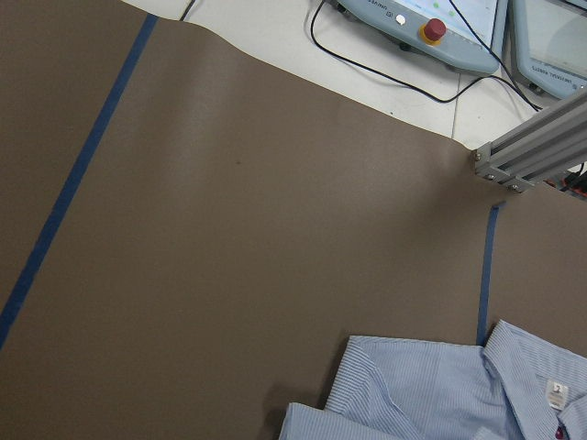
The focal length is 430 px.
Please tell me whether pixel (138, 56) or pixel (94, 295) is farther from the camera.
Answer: Pixel (138, 56)
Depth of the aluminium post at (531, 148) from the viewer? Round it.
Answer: Approximately 0.41 meters
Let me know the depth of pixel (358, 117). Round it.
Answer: Approximately 0.45 meters
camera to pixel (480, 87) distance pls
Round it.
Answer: Approximately 0.67 meters
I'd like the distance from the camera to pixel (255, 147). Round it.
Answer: Approximately 0.40 meters
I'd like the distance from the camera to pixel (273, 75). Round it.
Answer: Approximately 0.43 meters
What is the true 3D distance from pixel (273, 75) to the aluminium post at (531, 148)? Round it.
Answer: Approximately 0.26 meters
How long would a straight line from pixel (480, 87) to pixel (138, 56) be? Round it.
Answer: Approximately 0.52 meters
